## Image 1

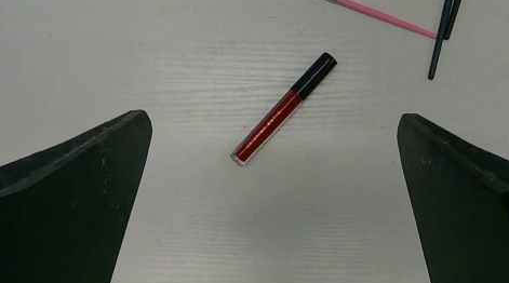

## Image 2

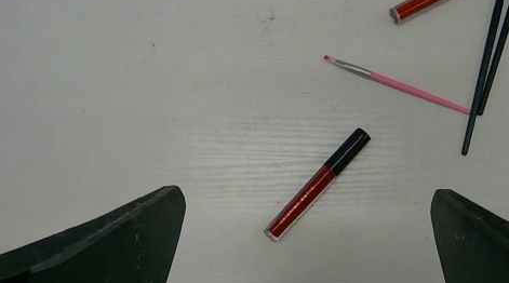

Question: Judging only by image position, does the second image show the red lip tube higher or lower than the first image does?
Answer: lower

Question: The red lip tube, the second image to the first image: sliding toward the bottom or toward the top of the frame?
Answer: toward the top

